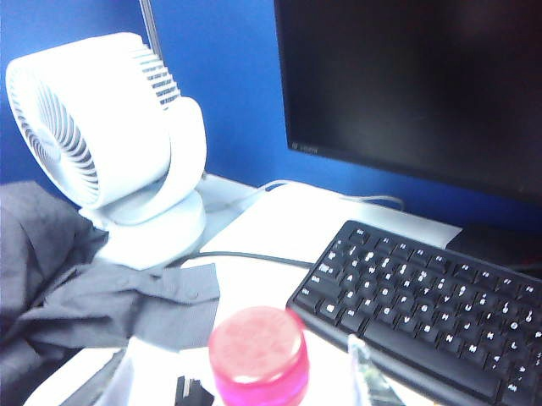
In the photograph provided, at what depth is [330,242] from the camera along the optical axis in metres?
0.457

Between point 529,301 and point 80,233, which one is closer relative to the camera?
point 529,301

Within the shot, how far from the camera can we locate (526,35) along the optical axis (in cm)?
25.9

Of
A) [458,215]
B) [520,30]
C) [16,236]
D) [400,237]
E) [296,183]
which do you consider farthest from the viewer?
[296,183]

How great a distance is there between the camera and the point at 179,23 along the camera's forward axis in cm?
63.1

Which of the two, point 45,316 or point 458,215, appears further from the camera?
point 458,215

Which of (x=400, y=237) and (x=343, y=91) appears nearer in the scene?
(x=343, y=91)

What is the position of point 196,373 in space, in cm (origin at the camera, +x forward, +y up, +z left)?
(35.7, -15.9, 7.4)

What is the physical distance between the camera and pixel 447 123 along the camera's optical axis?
322 millimetres

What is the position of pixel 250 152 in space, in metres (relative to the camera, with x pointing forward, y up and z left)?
(0.685, 0.088, 0.046)

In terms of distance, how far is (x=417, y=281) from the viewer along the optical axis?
394mm

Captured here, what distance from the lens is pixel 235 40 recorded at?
580mm

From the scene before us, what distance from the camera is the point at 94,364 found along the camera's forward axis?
371 mm

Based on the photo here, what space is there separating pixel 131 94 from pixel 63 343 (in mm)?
276

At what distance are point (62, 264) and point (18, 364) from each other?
0.388ft

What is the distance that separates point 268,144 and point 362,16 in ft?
1.140

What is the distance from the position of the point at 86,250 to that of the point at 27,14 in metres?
0.325

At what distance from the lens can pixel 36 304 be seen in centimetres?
38.7

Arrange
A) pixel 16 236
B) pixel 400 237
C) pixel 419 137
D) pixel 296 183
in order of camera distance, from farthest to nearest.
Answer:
pixel 296 183 > pixel 400 237 > pixel 16 236 > pixel 419 137

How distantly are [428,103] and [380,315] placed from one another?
0.198m

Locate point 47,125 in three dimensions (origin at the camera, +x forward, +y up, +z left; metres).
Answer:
(0.459, 0.090, 0.271)

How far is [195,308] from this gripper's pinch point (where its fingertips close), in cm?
33.7

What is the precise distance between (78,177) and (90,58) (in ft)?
0.466

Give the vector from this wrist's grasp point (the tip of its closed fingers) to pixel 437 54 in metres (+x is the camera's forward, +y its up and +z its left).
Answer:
(0.202, 0.151, -0.133)

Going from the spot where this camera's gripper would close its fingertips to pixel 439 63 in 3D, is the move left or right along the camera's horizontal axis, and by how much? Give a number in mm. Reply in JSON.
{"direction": "right", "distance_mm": 136}

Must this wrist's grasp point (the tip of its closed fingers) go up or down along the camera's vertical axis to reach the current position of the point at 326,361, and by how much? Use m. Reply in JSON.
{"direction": "down", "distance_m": 0.112}

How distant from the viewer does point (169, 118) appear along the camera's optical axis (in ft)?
1.562
